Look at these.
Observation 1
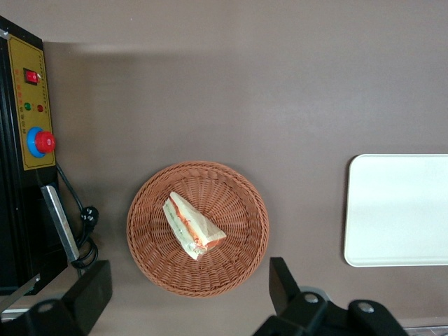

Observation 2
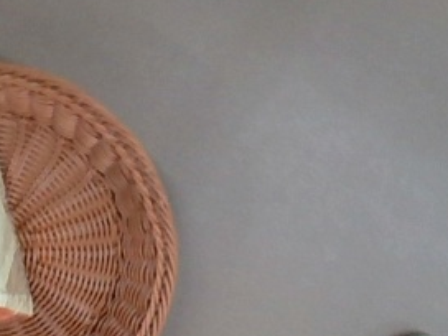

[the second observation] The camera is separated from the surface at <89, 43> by 0.50 m.
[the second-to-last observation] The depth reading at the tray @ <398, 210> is 0.63 m.
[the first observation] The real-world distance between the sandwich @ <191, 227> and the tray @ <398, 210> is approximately 0.48 m.
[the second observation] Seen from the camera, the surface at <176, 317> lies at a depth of 0.54 m.
